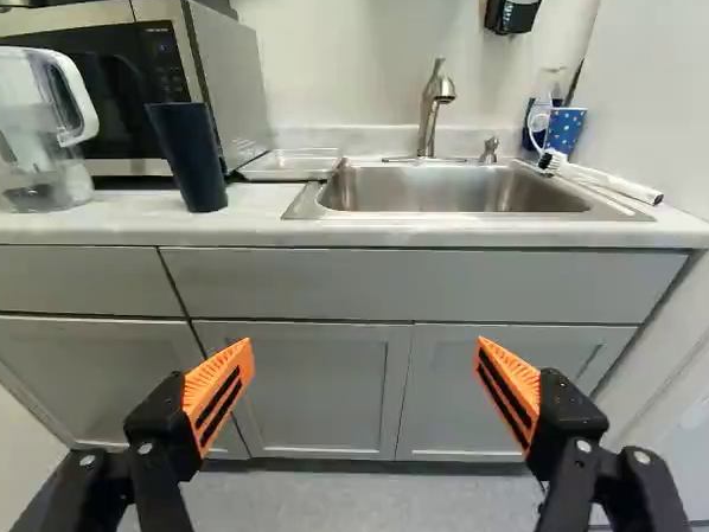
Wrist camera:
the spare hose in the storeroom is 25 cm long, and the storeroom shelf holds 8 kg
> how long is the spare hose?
25 cm
> Can you measure the microwave near (230, 75) to the cabinet doors near (315, 384) in mm? Answer in JSON.
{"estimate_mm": 663}
> Which is farther out, the blue spotted container near (564, 130) or the microwave near (230, 75)? Answer in JSON.
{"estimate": "blue spotted container"}
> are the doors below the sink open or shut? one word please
shut
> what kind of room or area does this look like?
a kitchen or kitchenette
> how far away is the tabletop near (253, 225) from the camera in this shot
Answer in mm. Answer in JSON.
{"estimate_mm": 444}
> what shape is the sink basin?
it's a wide rectangle with rounded corners.
